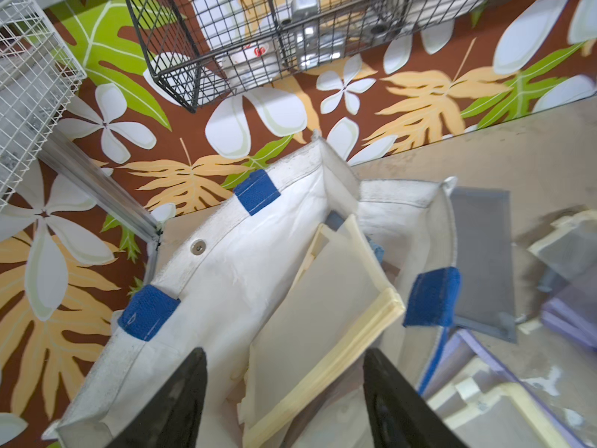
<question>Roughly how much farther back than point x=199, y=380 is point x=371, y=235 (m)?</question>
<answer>0.187 m.</answer>
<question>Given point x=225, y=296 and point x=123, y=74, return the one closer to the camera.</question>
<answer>Point x=225, y=296.</answer>
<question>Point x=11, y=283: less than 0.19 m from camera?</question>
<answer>No.</answer>
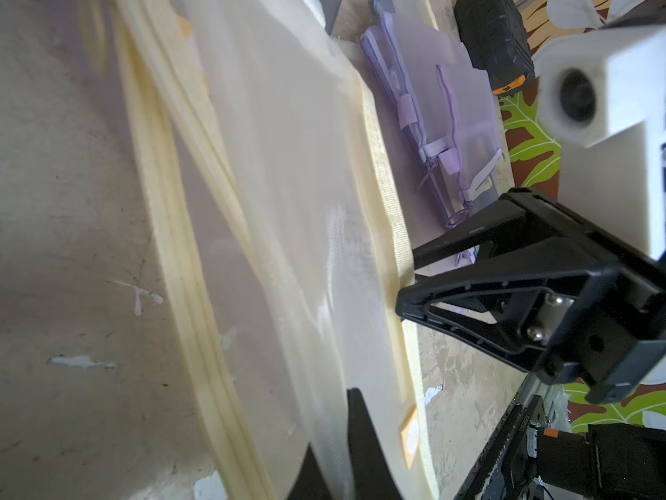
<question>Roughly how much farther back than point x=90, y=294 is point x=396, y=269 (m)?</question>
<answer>0.044 m.</answer>
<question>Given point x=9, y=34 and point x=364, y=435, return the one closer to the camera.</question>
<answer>Point x=364, y=435.</answer>
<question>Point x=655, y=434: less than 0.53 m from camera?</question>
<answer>Yes.</answer>
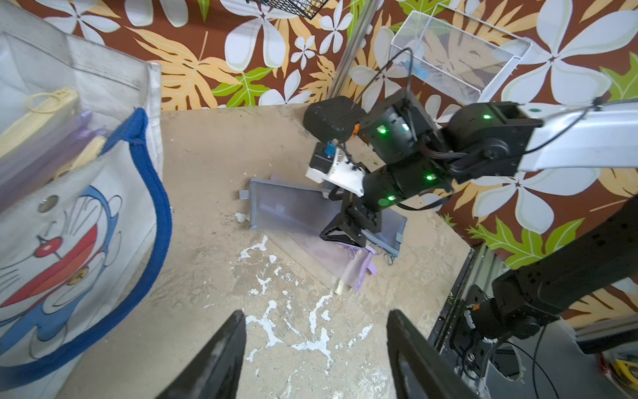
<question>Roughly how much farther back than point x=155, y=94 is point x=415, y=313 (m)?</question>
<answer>0.213 m.</answer>
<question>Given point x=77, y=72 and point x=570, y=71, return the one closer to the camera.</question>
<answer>Point x=77, y=72.</answer>
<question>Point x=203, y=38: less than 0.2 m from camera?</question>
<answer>No.</answer>
